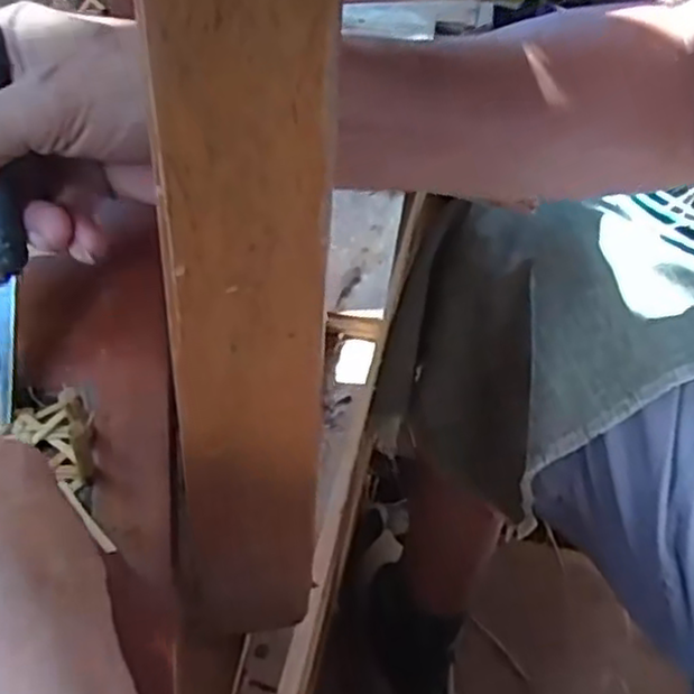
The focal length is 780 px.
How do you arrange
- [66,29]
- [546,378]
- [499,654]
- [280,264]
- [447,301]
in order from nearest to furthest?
[280,264], [66,29], [546,378], [447,301], [499,654]

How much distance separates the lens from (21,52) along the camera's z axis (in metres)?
0.244

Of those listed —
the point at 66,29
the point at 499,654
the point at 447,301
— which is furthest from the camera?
the point at 499,654

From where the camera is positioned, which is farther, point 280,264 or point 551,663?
point 551,663

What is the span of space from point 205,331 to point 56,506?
4.8cm

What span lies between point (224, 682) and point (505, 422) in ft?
1.187

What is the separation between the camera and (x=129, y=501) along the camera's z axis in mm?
236

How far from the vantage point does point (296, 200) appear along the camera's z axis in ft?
0.510

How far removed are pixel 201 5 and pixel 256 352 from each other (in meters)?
0.082

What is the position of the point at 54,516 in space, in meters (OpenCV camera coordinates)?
(-0.057, 0.033, 0.151)

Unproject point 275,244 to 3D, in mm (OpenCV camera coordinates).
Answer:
(-15, -21, 161)

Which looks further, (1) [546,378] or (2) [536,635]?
(2) [536,635]

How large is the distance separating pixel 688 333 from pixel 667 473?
0.088 m

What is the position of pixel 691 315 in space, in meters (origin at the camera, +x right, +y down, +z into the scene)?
(0.218, -0.021, 0.513)

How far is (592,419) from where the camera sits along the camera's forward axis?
530 millimetres

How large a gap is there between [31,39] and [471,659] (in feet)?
2.469

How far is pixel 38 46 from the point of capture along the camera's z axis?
0.243m

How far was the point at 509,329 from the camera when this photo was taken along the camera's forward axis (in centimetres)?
58.6

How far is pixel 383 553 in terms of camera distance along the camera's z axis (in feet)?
2.829

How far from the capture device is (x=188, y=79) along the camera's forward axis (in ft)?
0.432

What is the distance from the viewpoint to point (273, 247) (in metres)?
0.161

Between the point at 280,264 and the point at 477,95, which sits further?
the point at 477,95

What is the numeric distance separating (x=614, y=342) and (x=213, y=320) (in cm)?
41.1
